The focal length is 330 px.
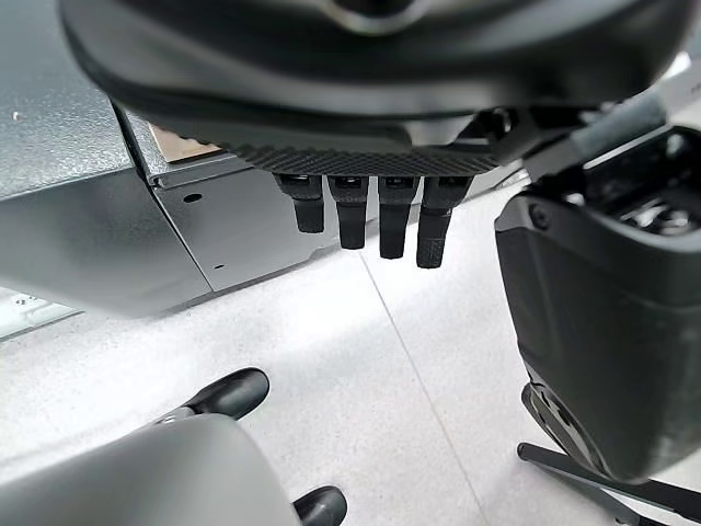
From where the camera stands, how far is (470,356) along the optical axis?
68.0 cm

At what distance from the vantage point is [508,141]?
0.065 meters

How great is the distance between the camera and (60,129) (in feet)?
0.506

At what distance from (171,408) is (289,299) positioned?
24.5 cm

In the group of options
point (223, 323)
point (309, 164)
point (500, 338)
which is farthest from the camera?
point (500, 338)

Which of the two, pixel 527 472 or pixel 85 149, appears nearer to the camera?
pixel 85 149

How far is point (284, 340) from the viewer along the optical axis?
0.588 meters

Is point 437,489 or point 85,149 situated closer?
point 85,149

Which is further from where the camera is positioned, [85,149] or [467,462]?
[467,462]

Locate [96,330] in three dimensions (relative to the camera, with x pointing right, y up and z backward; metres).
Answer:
(-0.409, -0.086, -0.506)

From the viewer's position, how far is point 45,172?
0.501ft

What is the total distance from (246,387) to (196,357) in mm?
98

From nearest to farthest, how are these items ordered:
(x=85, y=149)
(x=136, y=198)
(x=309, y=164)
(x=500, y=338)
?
(x=309, y=164)
(x=85, y=149)
(x=136, y=198)
(x=500, y=338)

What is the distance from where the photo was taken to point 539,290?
74 mm

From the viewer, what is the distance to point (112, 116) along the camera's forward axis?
6.38 inches

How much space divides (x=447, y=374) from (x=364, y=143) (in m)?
0.652

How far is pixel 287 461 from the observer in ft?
1.797

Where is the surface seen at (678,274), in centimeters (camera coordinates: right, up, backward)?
(4.9, 0.0, -5.2)

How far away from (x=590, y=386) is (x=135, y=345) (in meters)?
0.608

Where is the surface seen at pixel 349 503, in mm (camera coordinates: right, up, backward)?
(-28, -384, -558)

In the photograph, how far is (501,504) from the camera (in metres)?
0.624

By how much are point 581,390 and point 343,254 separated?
0.586 m

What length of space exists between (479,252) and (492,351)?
0.215 metres
